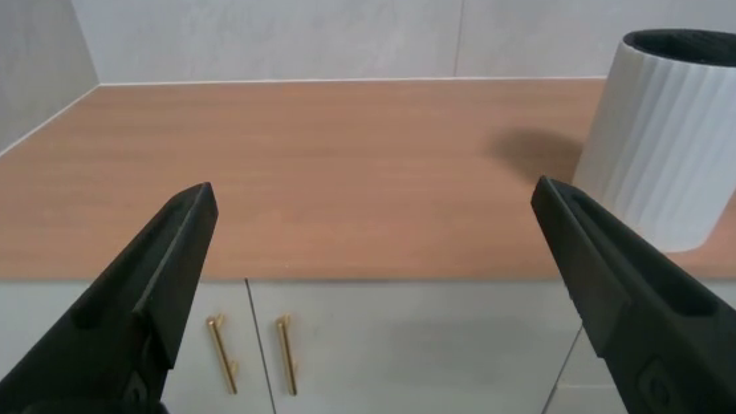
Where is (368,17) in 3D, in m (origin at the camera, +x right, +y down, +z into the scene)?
(-0.001, -0.371, 0.850)

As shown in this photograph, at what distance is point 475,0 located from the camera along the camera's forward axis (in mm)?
840

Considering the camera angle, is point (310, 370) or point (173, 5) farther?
point (173, 5)

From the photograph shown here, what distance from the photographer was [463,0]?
0.839 metres

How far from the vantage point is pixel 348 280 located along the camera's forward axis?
0.449m

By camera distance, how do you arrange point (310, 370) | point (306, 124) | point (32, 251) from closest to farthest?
1. point (32, 251)
2. point (310, 370)
3. point (306, 124)

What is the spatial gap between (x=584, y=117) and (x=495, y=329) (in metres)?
0.447

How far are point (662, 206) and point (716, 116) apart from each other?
0.095m

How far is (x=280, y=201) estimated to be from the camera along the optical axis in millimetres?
542

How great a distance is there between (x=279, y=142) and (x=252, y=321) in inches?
11.47

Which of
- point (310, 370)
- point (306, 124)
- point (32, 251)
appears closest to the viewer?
point (32, 251)

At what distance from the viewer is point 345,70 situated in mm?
909

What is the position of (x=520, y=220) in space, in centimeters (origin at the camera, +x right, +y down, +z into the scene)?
(17.8, 1.7, 51.5)

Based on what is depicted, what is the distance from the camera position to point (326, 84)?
882 mm

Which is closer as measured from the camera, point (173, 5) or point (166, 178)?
point (166, 178)

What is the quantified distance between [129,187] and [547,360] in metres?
0.601

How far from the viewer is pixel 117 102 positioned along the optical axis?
801 millimetres

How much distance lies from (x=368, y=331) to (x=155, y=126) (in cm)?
50.2

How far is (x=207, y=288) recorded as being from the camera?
0.454 metres

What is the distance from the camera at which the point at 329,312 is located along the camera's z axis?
0.491 meters

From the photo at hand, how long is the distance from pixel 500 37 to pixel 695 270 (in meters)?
0.594

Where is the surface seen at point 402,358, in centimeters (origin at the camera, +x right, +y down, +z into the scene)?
(4.4, 19.9, 56.2)
